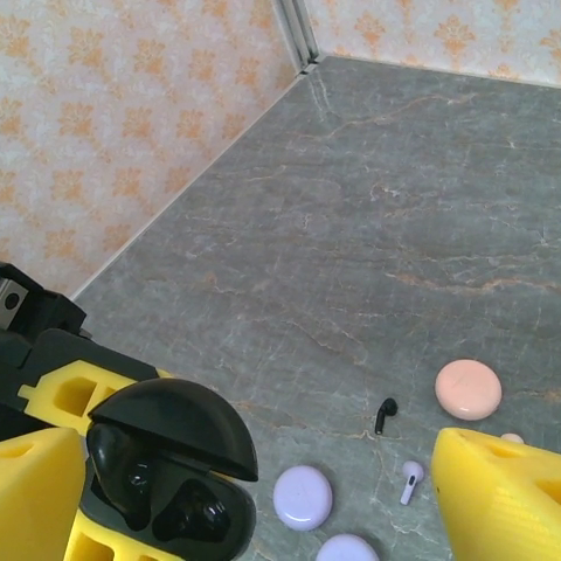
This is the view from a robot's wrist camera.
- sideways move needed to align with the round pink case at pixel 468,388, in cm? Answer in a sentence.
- With respect to the gripper tips, the lateral displacement of the round pink case at pixel 468,388 is 17.0 cm to the right.
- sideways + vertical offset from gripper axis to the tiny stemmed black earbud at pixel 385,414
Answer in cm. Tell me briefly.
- Move 11.1 cm to the right and 20.7 cm down.
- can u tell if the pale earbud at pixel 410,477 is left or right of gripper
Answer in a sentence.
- For alignment with the pale earbud at pixel 410,477, the direction of travel is right.
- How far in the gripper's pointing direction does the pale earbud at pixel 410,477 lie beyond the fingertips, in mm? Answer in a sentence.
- Looking down the gripper's axis, the fingertips are behind the pale earbud at pixel 410,477 by 181 mm.
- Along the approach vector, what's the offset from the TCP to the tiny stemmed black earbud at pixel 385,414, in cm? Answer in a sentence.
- Along the tool axis, the tiny stemmed black earbud at pixel 385,414 sits beyond the tool tip by 23.4 cm.
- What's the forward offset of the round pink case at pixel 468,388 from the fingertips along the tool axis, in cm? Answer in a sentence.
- In the pointing direction, the distance still to close between the jaws and the round pink case at pixel 468,388 is 22.0 cm.
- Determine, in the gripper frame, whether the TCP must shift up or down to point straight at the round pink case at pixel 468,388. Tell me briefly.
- It's down.
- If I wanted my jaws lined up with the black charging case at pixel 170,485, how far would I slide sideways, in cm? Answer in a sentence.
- I need to move sideways to line up with the black charging case at pixel 170,485, and the move is 2.3 cm to the left.
